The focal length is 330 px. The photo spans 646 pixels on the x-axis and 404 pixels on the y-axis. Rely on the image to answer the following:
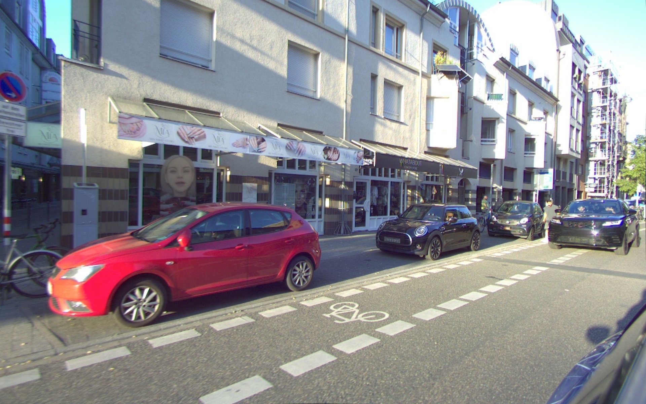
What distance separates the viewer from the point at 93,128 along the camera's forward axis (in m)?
7.65

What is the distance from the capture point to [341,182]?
505 inches

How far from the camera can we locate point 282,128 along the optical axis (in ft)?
35.6

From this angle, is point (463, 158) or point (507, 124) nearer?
point (463, 158)

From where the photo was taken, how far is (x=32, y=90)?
5067 mm

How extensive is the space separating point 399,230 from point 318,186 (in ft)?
14.2

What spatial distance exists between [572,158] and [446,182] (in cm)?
2594

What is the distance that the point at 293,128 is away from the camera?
11278 millimetres

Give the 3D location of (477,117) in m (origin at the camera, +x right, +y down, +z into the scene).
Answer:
(9.68, -4.74, 20.38)

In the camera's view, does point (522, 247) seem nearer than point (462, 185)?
Yes

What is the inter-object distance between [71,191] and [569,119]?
38.1m

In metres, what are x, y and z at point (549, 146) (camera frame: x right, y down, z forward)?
(20.84, -4.50, 30.17)

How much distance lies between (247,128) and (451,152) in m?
12.5

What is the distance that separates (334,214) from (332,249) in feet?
10.7

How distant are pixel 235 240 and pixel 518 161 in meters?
26.2

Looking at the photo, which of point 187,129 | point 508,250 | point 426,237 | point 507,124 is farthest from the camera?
point 507,124

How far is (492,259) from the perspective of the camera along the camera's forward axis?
8.72 meters

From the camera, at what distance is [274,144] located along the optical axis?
368 inches

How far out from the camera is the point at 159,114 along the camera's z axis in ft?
28.5

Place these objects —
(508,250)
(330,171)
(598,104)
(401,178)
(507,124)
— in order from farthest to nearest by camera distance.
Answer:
(598,104) > (507,124) > (401,178) > (330,171) > (508,250)

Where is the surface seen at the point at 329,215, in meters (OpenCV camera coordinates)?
(0.41, 0.65, 12.52)

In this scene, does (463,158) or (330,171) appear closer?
(330,171)

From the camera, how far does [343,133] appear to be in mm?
12872
